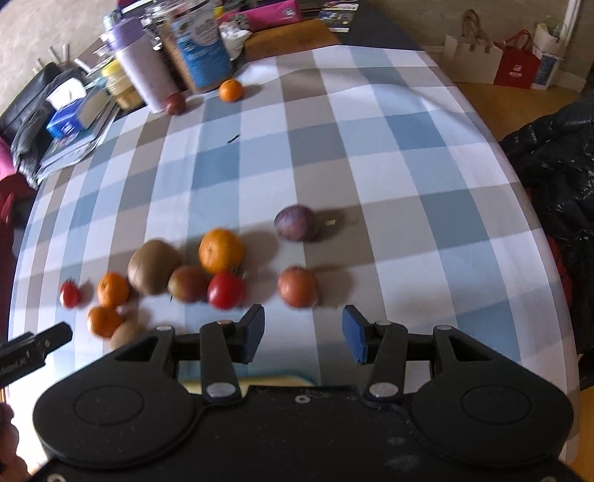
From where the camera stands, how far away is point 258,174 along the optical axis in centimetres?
31.7

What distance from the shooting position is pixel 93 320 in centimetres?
22.6

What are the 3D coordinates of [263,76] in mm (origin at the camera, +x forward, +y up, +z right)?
(394, 275, -66)

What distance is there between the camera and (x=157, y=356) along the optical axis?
0.07 meters

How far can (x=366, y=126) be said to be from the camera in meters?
0.33

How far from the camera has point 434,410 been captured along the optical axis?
4.6 cm

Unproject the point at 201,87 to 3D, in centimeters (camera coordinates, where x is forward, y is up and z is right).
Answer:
(40.0, 26.9, -17.7)

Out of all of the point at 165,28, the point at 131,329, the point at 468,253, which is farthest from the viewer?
the point at 165,28

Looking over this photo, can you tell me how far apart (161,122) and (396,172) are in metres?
0.39

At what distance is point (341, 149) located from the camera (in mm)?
314

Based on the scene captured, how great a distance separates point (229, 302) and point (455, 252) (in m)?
0.22

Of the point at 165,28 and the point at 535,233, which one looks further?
the point at 165,28

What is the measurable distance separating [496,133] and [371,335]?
1639 mm

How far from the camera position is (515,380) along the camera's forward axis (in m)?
0.05

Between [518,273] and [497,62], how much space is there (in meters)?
1.91

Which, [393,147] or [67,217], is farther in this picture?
[67,217]

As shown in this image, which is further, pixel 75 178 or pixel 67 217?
pixel 75 178

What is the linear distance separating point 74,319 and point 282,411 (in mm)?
393

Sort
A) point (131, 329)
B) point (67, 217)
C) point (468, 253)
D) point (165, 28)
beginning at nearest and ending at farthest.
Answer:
point (131, 329), point (468, 253), point (165, 28), point (67, 217)

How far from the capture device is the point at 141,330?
22.5 cm

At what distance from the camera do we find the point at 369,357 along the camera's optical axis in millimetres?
93

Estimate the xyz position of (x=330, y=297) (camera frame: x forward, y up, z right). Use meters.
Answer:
(0.247, -0.049, 0.024)

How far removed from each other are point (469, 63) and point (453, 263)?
5.929ft
